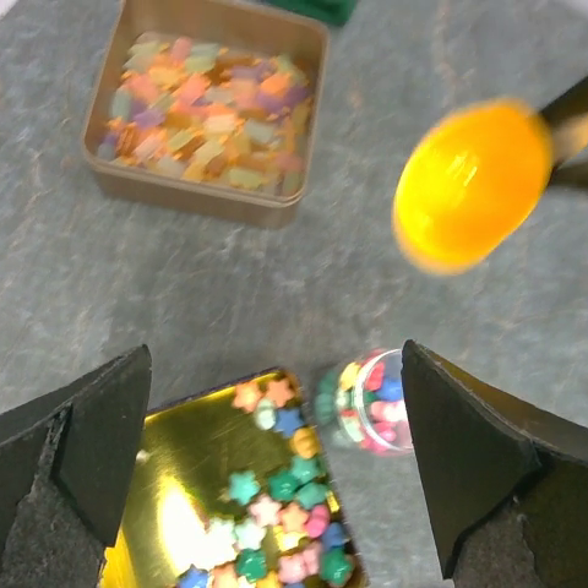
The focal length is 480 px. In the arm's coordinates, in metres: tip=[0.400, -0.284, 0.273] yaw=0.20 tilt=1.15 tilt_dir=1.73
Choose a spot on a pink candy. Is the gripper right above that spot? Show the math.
Pink candy: at (317, 521)
Where the gripper would land: (252, 401)
Error right in the picture: about 0.050 m
Error up in the picture: about -0.091 m
Picture right, in the arm's axes = (cos(yaw), sin(yaw)) = (cos(0.20), sin(0.20)) = (0.980, 0.199)
Picture up, in the arm's axes = (-sin(yaw), cos(yaw)) = (-0.199, 0.980)
Move = error right * picture right + error up * picture up = 0.050 * (0.980, 0.199) + (-0.091) * (-0.199, 0.980) = (0.067, -0.079) m
Target = tip + move = (0.400, -0.284) + (0.067, -0.079) = (0.467, -0.363) m
Distance to move = sqrt(0.067^2 + (-0.079)^2) = 0.104 m
Lined up (within 0.02 m)? 0.104 >= 0.02, so no
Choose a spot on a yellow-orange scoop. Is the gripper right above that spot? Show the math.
Yellow-orange scoop: at (475, 177)
Where the gripper would land: (252, 401)
Error right in the picture: about 0.099 m
Error up in the picture: about 0.091 m
Picture right, in the arm's axes = (cos(yaw), sin(yaw)) = (cos(0.20), sin(0.20)) = (0.980, 0.199)
Picture up, in the arm's axes = (-sin(yaw), cos(yaw)) = (-0.199, 0.980)
Move = error right * picture right + error up * picture up = 0.099 * (0.980, 0.199) + 0.091 * (-0.199, 0.980) = (0.079, 0.109) m
Target = tip + move = (0.400, -0.284) + (0.079, 0.109) = (0.479, -0.175) m
Distance to move = sqrt(0.079^2 + 0.109^2) = 0.135 m
Lined up (within 0.02 m)? 0.135 >= 0.02, so no
